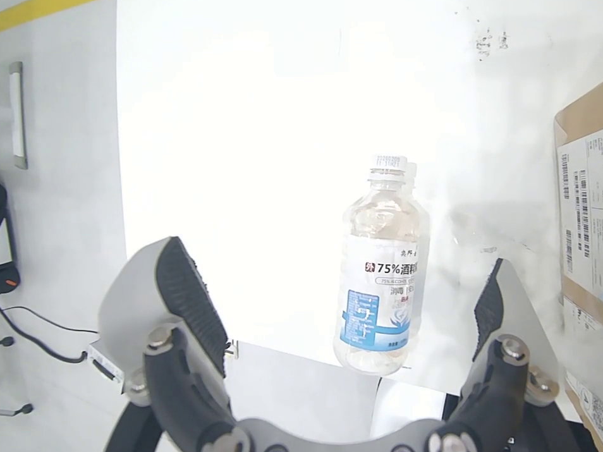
For my lab report, what is the width of the labelled bottle seen at (381,226) in centimetres?

approximately 5.8 cm

The labelled bottle seen at (381,226) — real length in centimetres?

approximately 17.6 cm

Tell me how far into the scene the labelled bottle seen at (381,226) sits, measured from the camera. Report lengths in centimetres.

approximately 22.9 cm

